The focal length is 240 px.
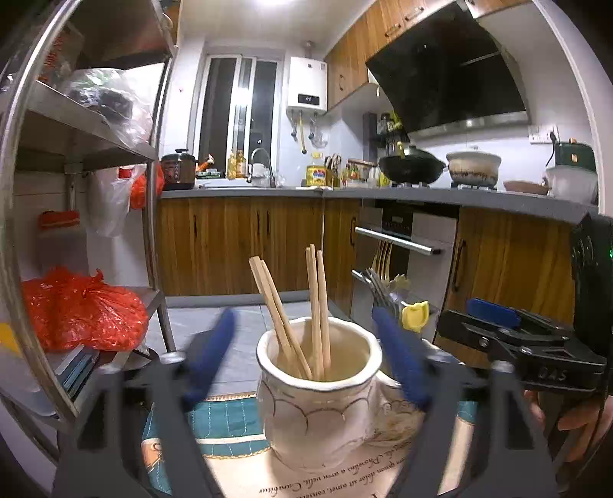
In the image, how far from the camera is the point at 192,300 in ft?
4.756

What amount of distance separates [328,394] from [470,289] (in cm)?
60.7

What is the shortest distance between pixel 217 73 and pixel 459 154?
2212mm

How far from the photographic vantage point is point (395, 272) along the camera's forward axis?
869 mm

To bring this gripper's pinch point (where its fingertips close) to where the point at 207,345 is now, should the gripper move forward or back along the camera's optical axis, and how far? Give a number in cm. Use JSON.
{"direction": "back", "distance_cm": 4.0}

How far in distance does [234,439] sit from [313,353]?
0.131 m

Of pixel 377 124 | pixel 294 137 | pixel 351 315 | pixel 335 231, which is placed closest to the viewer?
pixel 351 315

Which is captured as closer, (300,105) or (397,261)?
(397,261)

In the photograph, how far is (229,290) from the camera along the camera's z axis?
1.511m

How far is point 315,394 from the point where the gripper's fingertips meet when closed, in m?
0.048

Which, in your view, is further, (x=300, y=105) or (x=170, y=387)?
(x=300, y=105)

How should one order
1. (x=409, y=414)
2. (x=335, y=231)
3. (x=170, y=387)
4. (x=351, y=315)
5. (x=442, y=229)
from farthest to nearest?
(x=335, y=231)
(x=351, y=315)
(x=442, y=229)
(x=409, y=414)
(x=170, y=387)

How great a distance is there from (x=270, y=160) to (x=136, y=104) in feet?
5.865

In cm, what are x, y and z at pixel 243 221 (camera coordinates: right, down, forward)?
(-37.6, -18.6, 144.2)

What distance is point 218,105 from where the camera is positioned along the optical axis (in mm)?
1795

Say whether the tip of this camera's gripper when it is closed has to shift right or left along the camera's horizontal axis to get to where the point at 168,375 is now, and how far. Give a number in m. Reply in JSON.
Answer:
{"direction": "left", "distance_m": 0.052}

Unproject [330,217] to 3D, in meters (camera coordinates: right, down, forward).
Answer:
(0.168, -0.216, 1.473)

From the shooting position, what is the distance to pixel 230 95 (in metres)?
1.802

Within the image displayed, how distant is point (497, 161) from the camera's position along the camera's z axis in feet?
2.025

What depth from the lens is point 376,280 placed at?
23.2 centimetres

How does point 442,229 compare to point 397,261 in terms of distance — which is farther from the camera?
point 397,261

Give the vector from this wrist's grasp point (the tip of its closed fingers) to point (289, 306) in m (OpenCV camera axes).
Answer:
(-0.095, 0.344, 1.457)

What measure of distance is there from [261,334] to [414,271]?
0.885 metres

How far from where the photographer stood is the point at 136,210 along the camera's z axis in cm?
114.5

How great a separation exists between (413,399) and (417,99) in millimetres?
1512

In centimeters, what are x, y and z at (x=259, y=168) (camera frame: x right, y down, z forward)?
(-36.6, -68.6, 184.9)

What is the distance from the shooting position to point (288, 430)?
0.120 m
